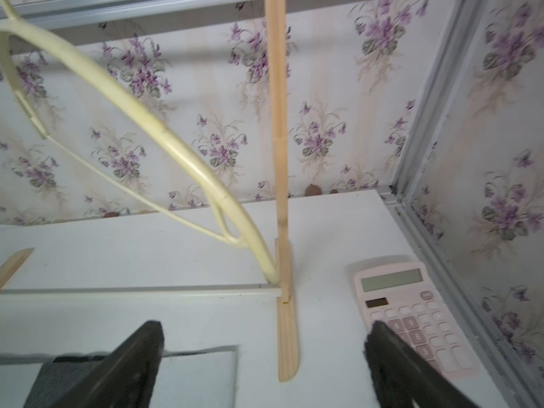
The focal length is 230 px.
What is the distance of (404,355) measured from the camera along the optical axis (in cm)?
7.5

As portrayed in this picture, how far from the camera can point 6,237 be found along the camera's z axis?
1.734 feet

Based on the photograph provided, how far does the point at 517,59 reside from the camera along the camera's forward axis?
1.110 ft

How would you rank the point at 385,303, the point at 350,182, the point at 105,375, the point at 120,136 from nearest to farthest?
1. the point at 105,375
2. the point at 385,303
3. the point at 120,136
4. the point at 350,182

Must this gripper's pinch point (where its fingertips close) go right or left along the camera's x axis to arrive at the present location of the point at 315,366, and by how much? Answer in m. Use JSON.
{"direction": "right", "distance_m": 0.064}

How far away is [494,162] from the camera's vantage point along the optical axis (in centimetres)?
38.4

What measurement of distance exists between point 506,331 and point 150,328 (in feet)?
1.733

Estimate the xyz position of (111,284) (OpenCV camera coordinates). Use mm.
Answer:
(-313, 146, 427)

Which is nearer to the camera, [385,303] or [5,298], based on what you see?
[385,303]

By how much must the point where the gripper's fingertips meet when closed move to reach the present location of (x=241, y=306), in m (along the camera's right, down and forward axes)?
(-0.047, 0.111, 0.291)

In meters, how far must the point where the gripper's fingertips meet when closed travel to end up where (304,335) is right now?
0.295

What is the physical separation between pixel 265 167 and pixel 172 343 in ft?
1.242

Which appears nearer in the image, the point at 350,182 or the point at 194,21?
the point at 194,21

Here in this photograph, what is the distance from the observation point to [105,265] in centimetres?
45.9

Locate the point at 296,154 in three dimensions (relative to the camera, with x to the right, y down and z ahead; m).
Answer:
(0.057, -0.108, 0.542)

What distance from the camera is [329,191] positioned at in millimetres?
612

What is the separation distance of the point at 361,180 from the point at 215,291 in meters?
0.433

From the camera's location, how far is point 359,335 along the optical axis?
34.8 centimetres

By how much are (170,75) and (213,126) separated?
0.117 m

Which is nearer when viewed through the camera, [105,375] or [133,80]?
[105,375]

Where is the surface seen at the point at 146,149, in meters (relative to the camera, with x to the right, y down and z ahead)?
(-0.286, -0.115, 0.501)

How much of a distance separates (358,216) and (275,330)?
0.944ft

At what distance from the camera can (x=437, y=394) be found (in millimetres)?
62

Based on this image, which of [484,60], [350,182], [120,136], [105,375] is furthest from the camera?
[350,182]

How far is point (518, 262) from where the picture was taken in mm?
360

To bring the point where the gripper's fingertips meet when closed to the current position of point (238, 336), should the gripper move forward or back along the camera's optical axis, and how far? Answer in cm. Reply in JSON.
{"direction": "forward", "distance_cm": 25.9}
